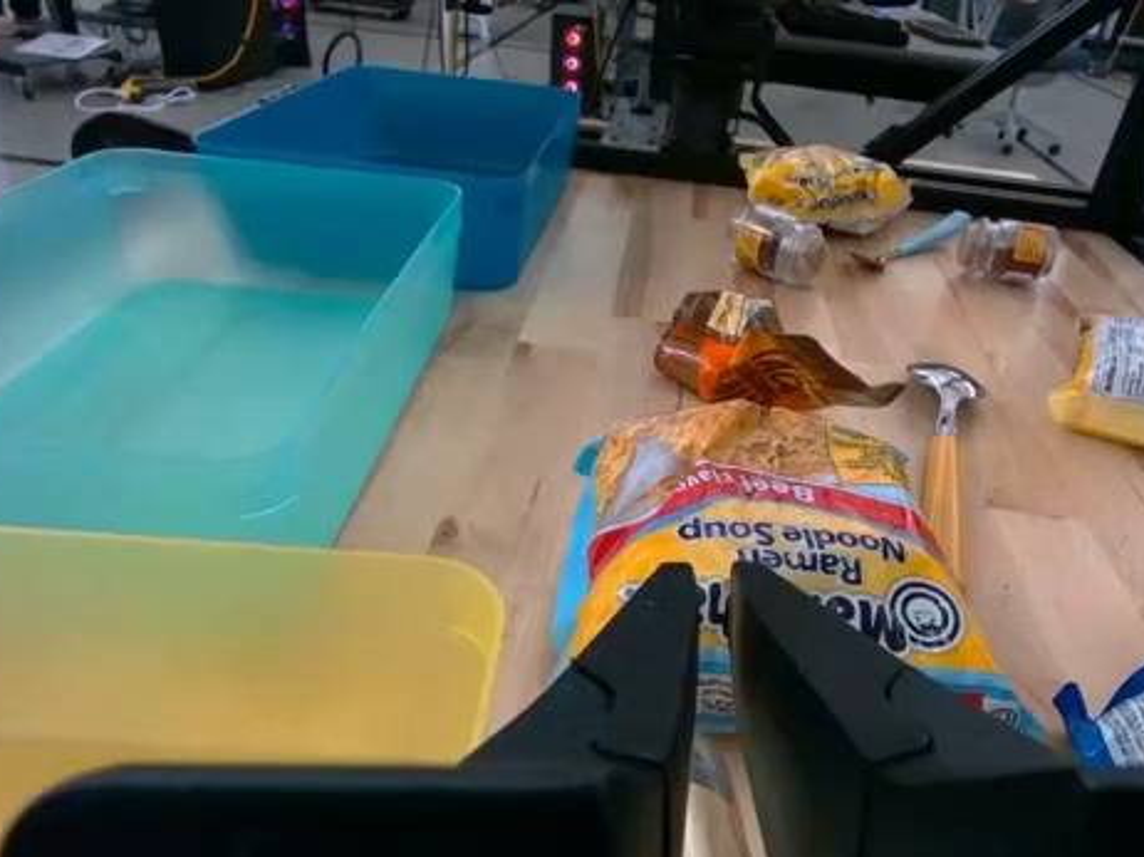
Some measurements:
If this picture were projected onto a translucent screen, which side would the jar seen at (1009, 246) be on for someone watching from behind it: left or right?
left
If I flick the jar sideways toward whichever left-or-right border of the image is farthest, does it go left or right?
left
